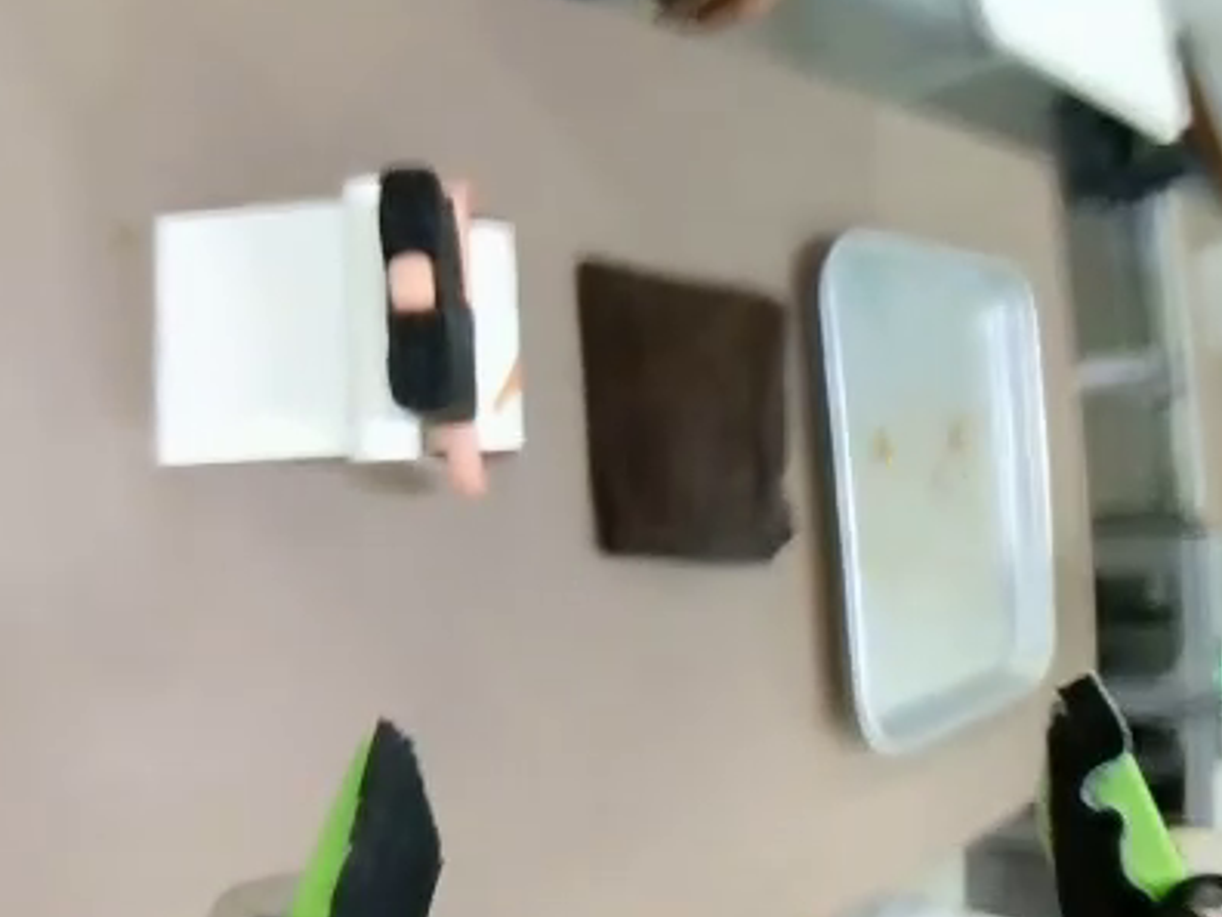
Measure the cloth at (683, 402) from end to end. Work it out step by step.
Physical size ≈ 14.6 cm
Opposite edges: (679, 281), (690, 556)
Apparent size = √((690 - 679)² + (556 - 281)²) = 275 px
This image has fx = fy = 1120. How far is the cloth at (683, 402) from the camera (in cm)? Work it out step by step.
Depth = focal length · physical size / apparent size = 1120 · 14.6 / 275 = 59.5 cm
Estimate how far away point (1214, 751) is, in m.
1.698
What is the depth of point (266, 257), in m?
0.411
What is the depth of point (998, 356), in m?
0.816
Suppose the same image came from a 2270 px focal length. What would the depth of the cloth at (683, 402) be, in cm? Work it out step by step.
Depth = focal length · physical size / apparent size = 2270 · 14.6 / 275 = 120.5 cm
